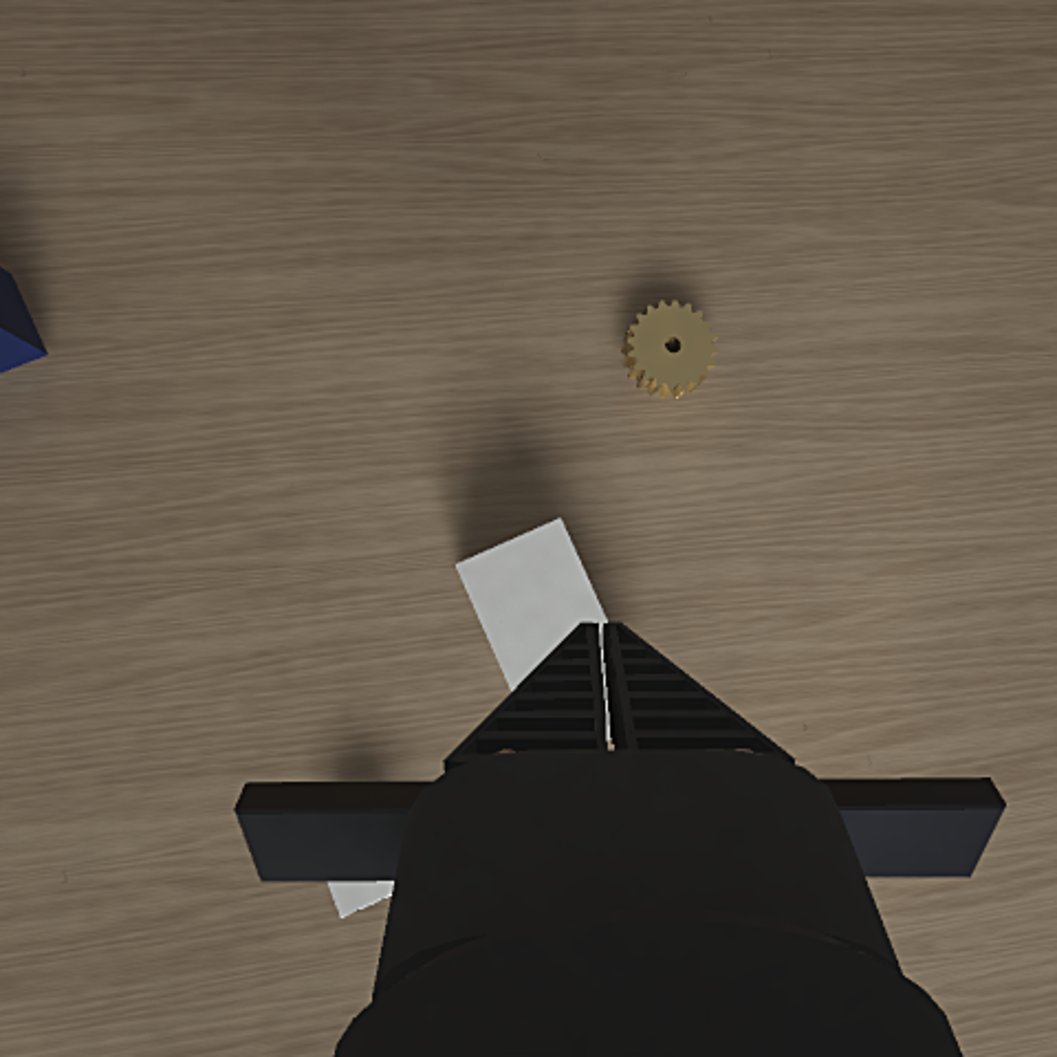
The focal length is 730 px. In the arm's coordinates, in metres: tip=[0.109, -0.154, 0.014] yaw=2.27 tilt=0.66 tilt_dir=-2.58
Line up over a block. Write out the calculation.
Block: at (531, 597)
Going straight down, the gripper lands at: (550, 617)
Error right in the picture ≈ -0.007 m
Error up in the picture ≈ 0.007 m
Picture right, in the arm's axes = (cos(yaw), sin(yaw)) = (cos(2.27), sin(2.27)) = (-0.644, 0.765)
Picture up, in the arm's axes = (-sin(yaw), cos(yaw)) = (-0.765, -0.644)
Move = error right × picture right + error up × picture up = -0.007 × (-0.644, 0.765) + 0.007 × (-0.765, -0.644) = (-0.001, -0.010) m
Goal = tip + move = (0.109, -0.154) + (-0.001, -0.010) = (0.108, -0.164) m
Distance to move = √((-0.001)² + (-0.010)²) = 0.010 m
Lined up before the move (within 0.02 m)? 0.010 < 0.02, so yes
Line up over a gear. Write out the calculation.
Gear: at (679, 340)
Going straight down, the gripper lands at: (550, 617)
Error right in the picture ≈ 0.058 m
Error up in the picture ≈ 0.116 m
Picture right, in the arm's axes = (cos(yaw), sin(yaw)) = (cos(2.27), sin(2.27)) = (-0.644, 0.765)
Picture up, in the arm's axes = (-sin(yaw), cos(yaw)) = (-0.765, -0.644)
Move = error right × picture right + error up × picture up = 0.058 × (-0.644, 0.765) + 0.116 × (-0.765, -0.644) = (-0.126, -0.030) m
Goal = tip + move = (0.109, -0.154) + (-0.126, -0.030) = (-0.017, -0.184) m
Distance to move = √((-0.126)² + (-0.030)²) = 0.130 m
Lined up before the move (within 0.02 m)? 0.130 ≥ 0.02, so no
